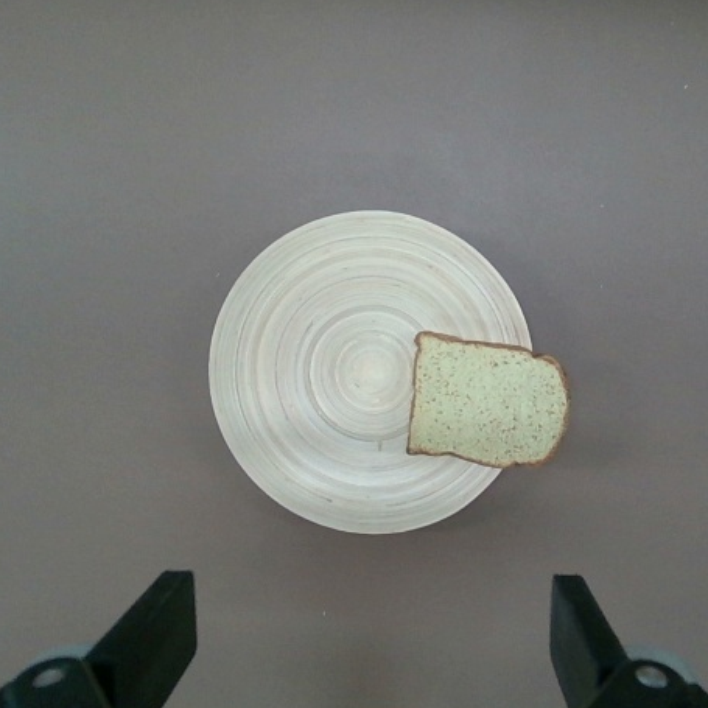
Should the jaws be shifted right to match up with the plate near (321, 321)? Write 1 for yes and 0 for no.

0

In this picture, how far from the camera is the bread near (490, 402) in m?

0.534 m

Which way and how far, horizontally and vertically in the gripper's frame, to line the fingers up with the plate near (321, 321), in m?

left: 0.078 m, then up: 0.061 m

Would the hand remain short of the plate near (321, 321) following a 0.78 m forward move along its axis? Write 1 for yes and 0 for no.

0

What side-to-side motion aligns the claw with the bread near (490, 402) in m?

right: 0.077 m

